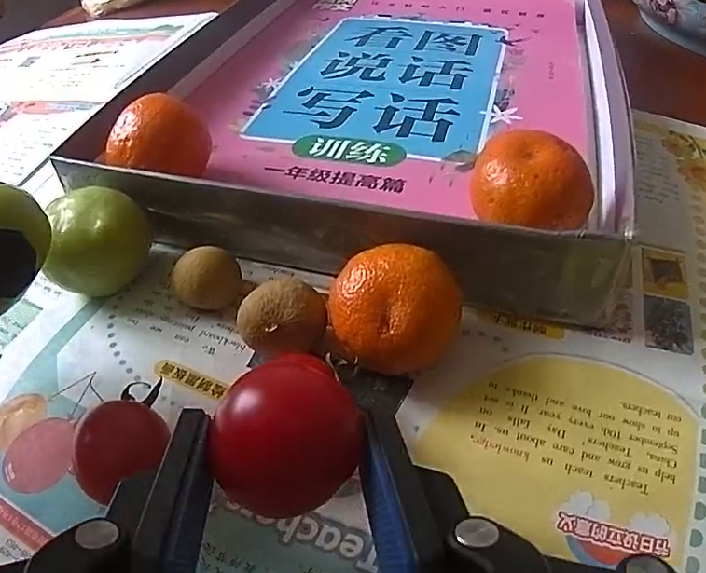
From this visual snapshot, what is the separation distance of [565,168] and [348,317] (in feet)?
0.278

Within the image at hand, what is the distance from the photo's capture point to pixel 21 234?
0.446 ft

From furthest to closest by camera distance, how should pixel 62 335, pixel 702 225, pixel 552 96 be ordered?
pixel 552 96
pixel 702 225
pixel 62 335

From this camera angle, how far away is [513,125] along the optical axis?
0.845 feet

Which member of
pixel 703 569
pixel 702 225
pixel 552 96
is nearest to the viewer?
pixel 703 569

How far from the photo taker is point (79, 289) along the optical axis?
0.197 m

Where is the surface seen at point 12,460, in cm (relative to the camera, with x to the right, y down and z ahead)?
(-11.0, 5.8, 15.7)

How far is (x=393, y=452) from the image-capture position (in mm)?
102

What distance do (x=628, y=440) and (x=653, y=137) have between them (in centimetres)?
18.2

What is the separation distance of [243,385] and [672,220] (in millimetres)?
201

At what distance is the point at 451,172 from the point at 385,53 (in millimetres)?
127

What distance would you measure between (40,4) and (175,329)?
1.279 meters

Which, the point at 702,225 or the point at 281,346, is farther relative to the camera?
the point at 702,225

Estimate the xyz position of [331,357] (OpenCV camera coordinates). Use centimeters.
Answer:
(-0.7, 2.2, 18.0)

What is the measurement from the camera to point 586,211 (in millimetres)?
178

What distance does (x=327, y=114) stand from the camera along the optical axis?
274 millimetres

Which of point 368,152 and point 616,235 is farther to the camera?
point 368,152

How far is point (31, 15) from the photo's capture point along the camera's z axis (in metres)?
1.049

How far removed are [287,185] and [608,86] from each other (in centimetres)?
16.2

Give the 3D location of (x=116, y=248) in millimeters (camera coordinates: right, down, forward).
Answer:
(-83, -13, 188)

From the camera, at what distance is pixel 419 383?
0.175 m

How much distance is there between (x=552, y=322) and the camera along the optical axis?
0.188 metres

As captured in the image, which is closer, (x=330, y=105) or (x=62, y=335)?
(x=62, y=335)
